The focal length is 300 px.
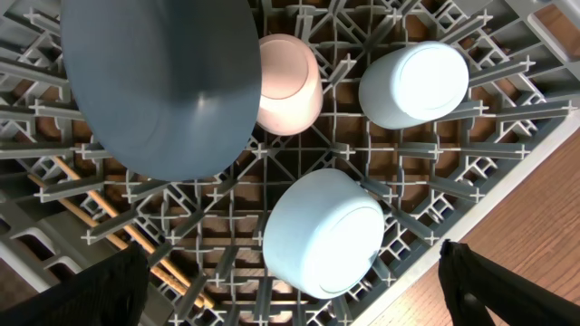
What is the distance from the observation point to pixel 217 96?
195 millimetres

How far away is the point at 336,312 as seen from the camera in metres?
0.268

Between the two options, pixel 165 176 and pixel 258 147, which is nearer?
pixel 165 176

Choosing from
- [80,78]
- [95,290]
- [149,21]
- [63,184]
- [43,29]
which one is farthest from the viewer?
[43,29]

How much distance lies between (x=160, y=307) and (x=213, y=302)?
2.22 inches

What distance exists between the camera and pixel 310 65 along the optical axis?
21.5cm

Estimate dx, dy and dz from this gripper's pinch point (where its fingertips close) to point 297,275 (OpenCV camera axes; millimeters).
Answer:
(9, 57, 142)

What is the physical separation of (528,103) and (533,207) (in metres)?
0.127

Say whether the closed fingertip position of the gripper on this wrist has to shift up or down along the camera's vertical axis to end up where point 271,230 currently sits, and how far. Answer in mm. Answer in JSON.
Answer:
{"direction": "down", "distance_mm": 23}

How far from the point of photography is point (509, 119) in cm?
31.2

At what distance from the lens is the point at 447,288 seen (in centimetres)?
9.1

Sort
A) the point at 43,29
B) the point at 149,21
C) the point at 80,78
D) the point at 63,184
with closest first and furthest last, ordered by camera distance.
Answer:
the point at 149,21
the point at 80,78
the point at 63,184
the point at 43,29

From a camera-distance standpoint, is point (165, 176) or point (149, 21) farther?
point (165, 176)

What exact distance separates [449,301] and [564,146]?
0.381 m

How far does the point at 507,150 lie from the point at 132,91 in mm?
316

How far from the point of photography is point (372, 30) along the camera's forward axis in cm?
31.8

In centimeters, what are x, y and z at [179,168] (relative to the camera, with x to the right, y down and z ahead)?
(-8.6, 0.6, 23.5)

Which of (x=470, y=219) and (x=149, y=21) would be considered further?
(x=470, y=219)

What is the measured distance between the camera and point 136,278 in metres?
0.089

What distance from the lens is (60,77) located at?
308 millimetres

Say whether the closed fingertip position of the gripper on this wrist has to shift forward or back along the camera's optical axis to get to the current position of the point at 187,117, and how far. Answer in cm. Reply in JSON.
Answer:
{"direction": "forward", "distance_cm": 10.5}

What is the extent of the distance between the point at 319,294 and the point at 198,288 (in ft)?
0.458

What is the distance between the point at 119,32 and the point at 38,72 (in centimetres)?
15.6

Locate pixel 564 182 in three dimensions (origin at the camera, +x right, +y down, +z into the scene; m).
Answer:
(0.331, 0.025, 0.348)

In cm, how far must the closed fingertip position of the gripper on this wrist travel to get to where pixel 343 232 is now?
14.9

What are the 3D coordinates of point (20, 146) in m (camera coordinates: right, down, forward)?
(-0.253, -0.015, 0.276)

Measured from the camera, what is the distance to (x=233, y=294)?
351mm
